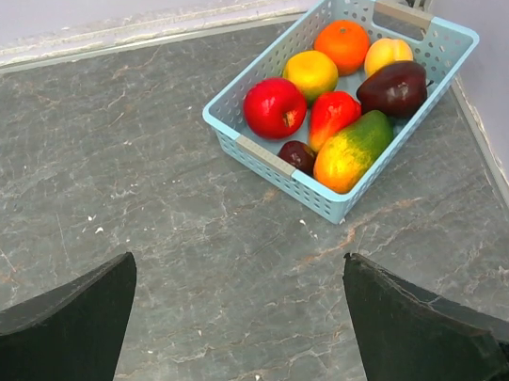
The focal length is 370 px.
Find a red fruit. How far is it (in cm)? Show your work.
Pixel: (275, 107)
Edges: (253, 87), (296, 130)
Size in pixels = √((296 - 253)² + (130 - 87)²) = 61 px
True size ≈ 7.7 cm
Depth = focal length × true size / size in pixels = 370 × 7.7 / 61 = 46.7 cm
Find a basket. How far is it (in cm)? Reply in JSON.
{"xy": [446, 45], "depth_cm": 46.8}
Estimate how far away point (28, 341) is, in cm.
7.5
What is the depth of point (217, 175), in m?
0.50
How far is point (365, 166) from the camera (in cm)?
41.8
